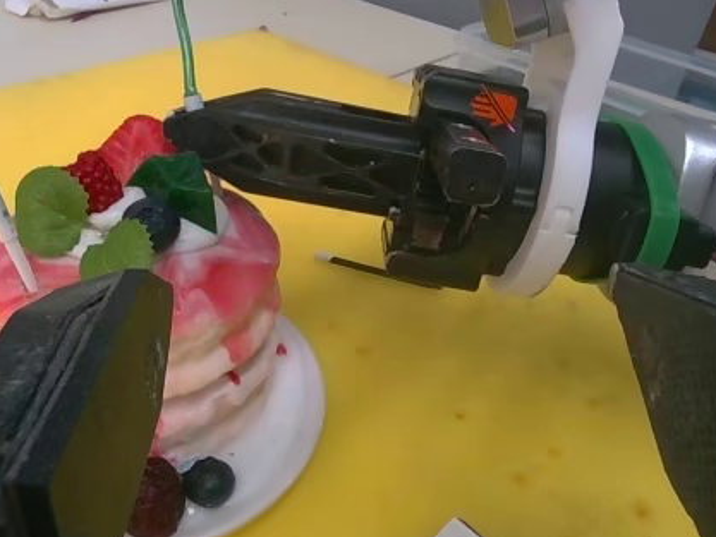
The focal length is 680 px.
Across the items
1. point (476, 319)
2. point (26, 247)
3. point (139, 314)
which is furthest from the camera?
point (476, 319)

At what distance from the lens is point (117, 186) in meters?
0.171

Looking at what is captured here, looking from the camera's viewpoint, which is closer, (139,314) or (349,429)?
(139,314)

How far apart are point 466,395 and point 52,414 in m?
0.202

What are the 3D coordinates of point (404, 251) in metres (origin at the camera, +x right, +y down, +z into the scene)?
(0.013, -0.005, 0.196)

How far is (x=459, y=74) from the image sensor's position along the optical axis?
0.184 m

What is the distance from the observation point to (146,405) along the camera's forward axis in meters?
0.087

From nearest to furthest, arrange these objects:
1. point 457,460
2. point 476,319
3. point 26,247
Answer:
point 26,247 → point 457,460 → point 476,319

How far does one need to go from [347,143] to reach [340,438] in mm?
100

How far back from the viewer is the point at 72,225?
168 mm

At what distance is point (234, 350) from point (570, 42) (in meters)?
0.115

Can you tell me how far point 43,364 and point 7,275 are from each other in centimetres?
11.7

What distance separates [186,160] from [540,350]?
0.537ft

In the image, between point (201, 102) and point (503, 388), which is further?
point (503, 388)

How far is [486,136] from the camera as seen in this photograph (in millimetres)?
176

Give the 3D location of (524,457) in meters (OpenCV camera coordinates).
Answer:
(0.055, 0.062, 0.232)

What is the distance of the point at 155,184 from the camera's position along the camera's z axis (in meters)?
0.173

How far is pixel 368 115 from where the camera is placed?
19.0 centimetres

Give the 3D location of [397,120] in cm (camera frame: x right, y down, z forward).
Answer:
(1.1, -4.1, 18.9)

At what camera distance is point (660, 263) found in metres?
0.182

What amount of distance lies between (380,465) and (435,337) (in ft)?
0.218

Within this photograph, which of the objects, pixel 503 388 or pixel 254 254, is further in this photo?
pixel 503 388

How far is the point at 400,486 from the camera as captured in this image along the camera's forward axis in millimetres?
216
